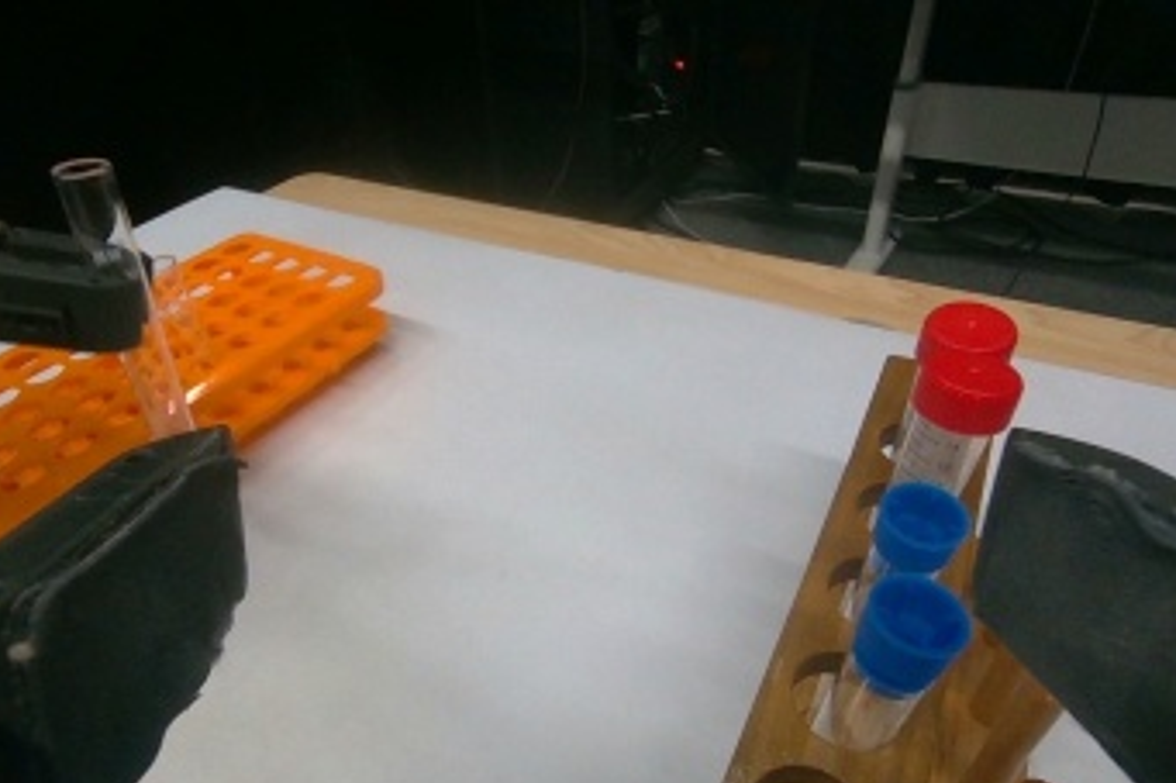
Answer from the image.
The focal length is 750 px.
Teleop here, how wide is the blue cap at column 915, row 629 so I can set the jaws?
2.0cm
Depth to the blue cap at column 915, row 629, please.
12.7cm
